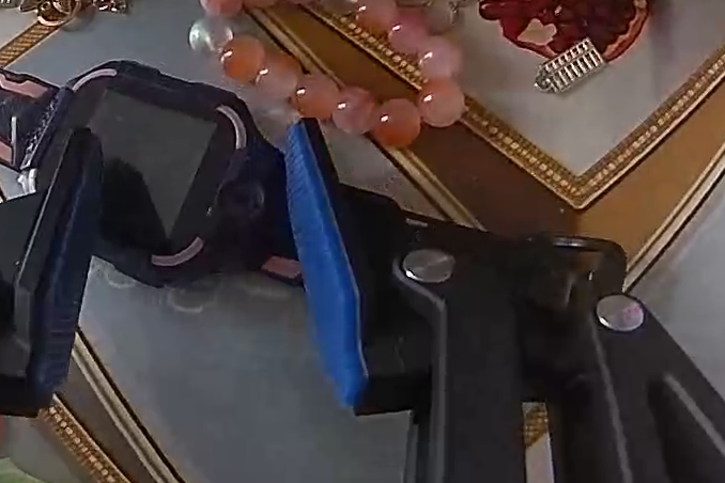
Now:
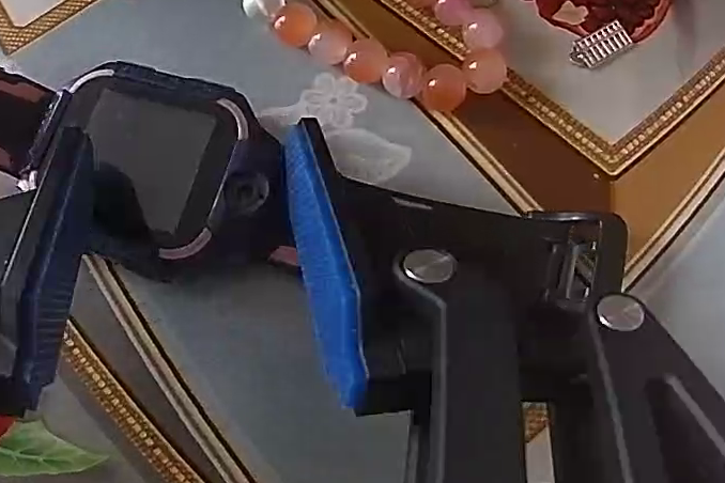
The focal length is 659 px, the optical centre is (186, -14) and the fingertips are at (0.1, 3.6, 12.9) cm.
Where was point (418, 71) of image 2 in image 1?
[369, 106]
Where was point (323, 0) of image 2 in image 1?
[274, 29]
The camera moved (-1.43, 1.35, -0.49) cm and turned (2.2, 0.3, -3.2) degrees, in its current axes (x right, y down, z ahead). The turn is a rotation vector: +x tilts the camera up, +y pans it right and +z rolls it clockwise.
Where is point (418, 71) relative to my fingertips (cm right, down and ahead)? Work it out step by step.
Same point in image 1: (369, 106)
Lens distortion: small
With the camera's turn undone = (369, 106) rotated by (-2.2, -0.3, 3.2) degrees = (359, 142)
Disparity in y = 142 - 71 = 71 px
Pixels from centre = 142 - (-14) = 156 px
Depth = (focal length * move down - pixels from centre * move ahead) / disparity = (659 * 1.35 - 156 * (-0.49)) / 71 = (889.65 - (-76.44)) / 71 = 966.09 / 71 = 13.6 cm
Right of the camera ≈ 5.0 cm
Down from the camera ≈ 1.8 cm
From the fingertips = (right, down, depth) - fingertips = (5.0, 1.8, 13.6) - (0.1, 3.6, 12.9) = (4.9, -1.8, 0.7) cm
Between the fingers? maybe
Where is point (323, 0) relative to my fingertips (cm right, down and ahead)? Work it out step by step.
Same point in image 1: (274, 29)
Lens distortion: small
With the camera's turn undone = (274, 29) rotated by (-2.2, -0.3, 3.2) degrees = (268, 59)
Disparity in y = 59 - 0 = 59 px
Pixels from centre = 59 - (-14) = 73 px
Depth = (focal length * move down - pixels from centre * move ahead) / disparity = (659 * 1.35 - 73 * (-0.49)) / 59 = (889.65 - (-35.77)) / 59 = 925.42 / 59 = 15.7 cm
Right of the camera = (x - centre x) * depth / focal length = (323 - 186) * 15.7 / 659 = 3.3 cm
Down from the camera = (y - centre y) * depth / focal length = (0 - (-14)) * 15.7 / 659 = 0.3 cm
From the fingertips = (right, down, depth) - fingertips = (3.3, 0.3, 15.7) - (0.1, 3.6, 12.9) = (3.2, -3.3, 2.8) cm
Between the fingers? no
